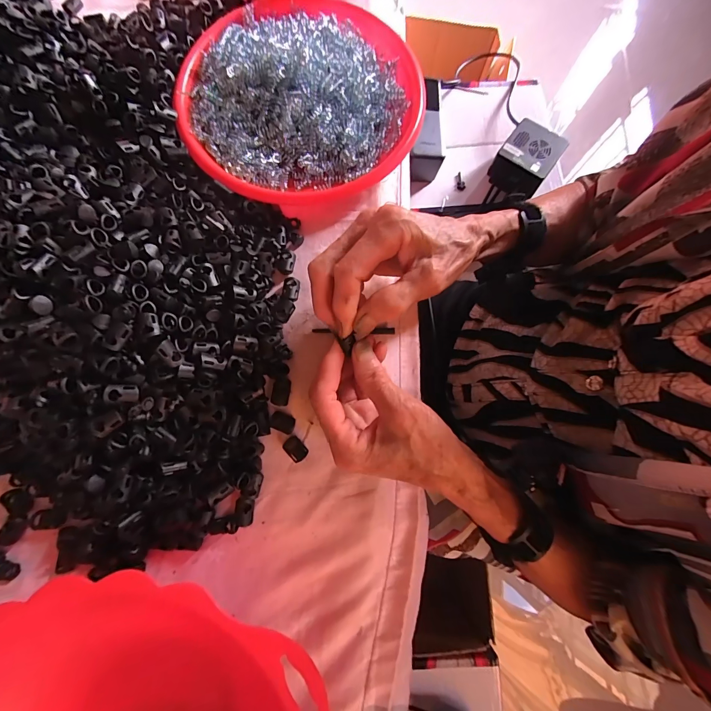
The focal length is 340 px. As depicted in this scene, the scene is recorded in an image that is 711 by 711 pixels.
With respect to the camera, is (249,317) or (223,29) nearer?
(249,317)

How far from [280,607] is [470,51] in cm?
114.3

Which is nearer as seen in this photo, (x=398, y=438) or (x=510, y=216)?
(x=398, y=438)

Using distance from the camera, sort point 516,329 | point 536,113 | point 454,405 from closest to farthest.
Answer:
point 516,329
point 454,405
point 536,113

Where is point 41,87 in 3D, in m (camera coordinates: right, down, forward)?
(-0.282, -0.241, 0.304)

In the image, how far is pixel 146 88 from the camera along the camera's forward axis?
12.23 inches

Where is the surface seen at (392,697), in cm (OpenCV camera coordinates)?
(2.7, 25.3, 25.0)

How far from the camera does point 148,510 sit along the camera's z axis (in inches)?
9.65

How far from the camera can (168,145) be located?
0.300 metres

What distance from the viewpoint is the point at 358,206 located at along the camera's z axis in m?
0.320

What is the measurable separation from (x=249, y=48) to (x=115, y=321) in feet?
0.926

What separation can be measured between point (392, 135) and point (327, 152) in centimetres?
6.5

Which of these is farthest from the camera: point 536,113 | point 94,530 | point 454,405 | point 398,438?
point 536,113

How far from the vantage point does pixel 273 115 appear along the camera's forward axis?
308 millimetres

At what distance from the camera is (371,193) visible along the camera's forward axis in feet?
1.048

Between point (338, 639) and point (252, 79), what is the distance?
1.542 feet

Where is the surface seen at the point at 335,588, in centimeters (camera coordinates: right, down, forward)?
(-1.5, 18.0, 26.1)

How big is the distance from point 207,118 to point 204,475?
1.038ft

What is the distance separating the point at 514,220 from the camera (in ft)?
0.939

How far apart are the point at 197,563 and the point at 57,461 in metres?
0.129

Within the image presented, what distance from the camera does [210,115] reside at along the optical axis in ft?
1.024

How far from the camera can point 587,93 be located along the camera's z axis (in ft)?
6.583

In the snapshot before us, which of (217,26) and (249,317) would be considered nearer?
(249,317)
